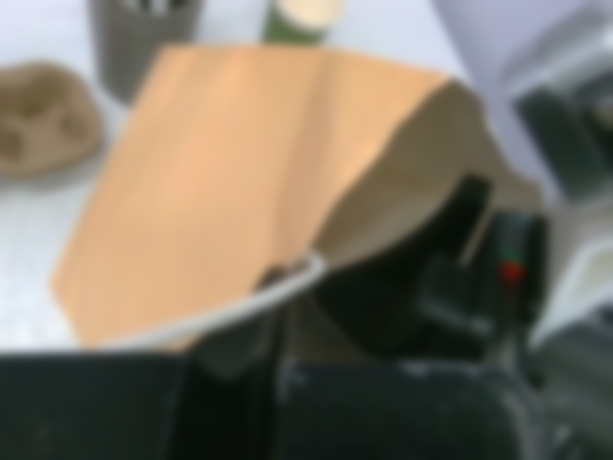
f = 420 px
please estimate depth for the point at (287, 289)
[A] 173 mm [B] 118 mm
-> B
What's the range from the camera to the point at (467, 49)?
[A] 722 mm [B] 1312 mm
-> A
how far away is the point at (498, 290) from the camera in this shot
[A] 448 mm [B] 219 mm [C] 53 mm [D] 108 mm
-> D
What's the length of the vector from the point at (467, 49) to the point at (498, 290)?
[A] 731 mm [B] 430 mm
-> A
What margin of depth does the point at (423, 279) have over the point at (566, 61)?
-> 21 mm
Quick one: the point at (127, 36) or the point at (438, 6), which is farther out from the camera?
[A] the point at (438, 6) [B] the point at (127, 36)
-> A
